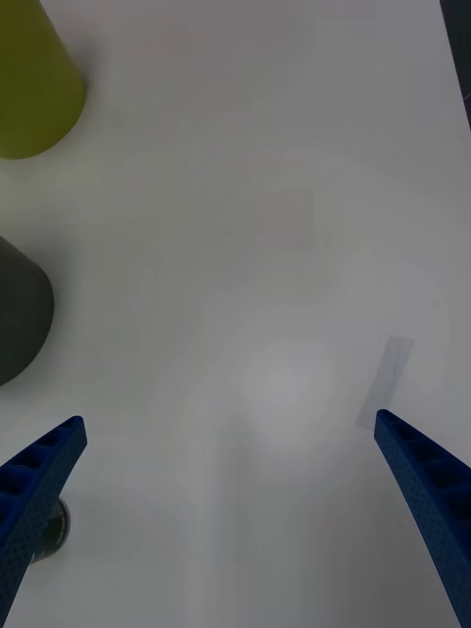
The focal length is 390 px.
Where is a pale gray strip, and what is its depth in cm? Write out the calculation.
Location: (386, 382)
Edges: (366, 429), (403, 336)
Size in pixels = sqrt((403 - 366)^2 + (429 - 336)^2) = 100 px
Actual size: about 8.3 cm
Distance from the camera = focal length * actual size / size in pixels = 390 * 8.3 / 100 = 32.4 cm
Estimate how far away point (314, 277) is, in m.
0.357
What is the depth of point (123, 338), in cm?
38.0
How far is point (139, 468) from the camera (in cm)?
33.9
